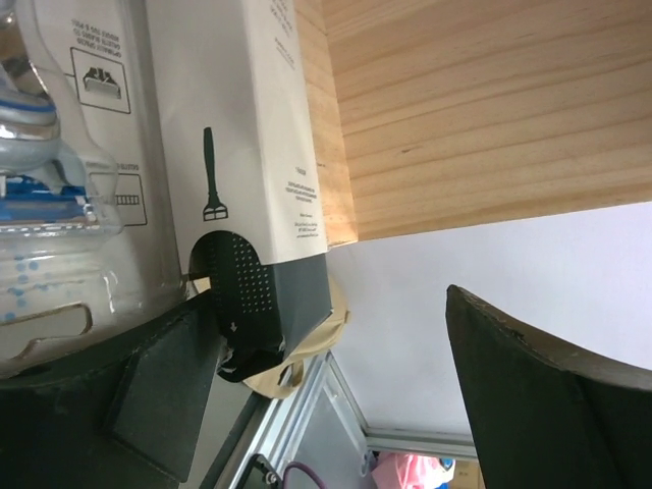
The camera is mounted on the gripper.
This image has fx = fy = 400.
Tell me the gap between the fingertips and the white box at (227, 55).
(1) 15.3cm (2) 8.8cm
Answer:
2
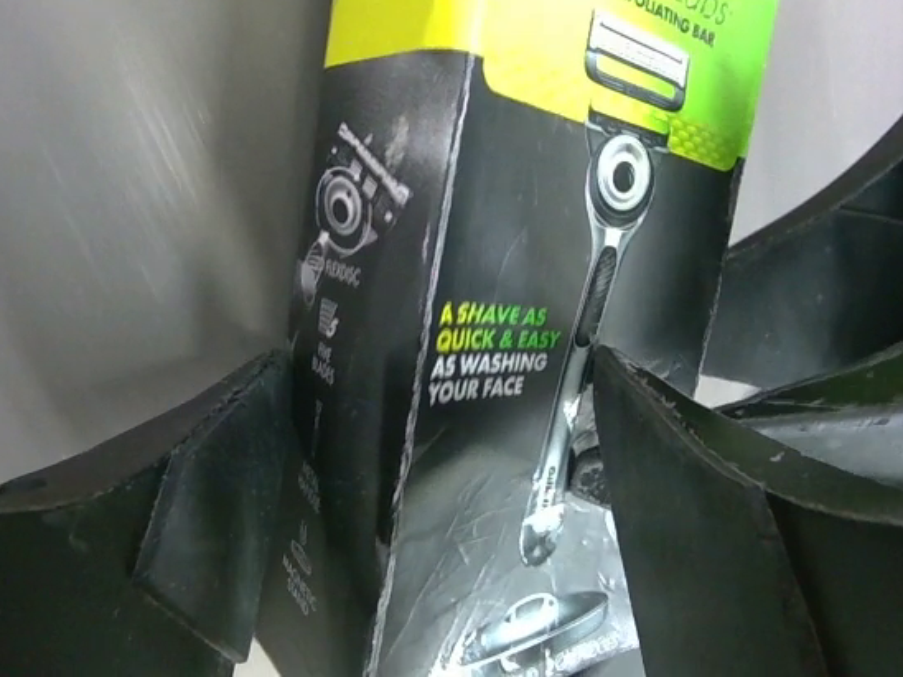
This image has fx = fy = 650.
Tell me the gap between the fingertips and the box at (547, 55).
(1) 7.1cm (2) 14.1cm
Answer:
1
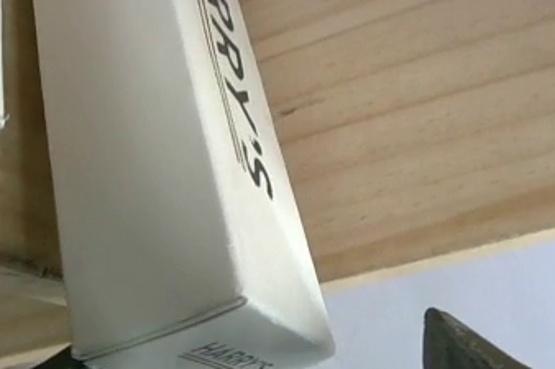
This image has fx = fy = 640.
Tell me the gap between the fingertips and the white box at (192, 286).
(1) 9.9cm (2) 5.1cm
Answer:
2
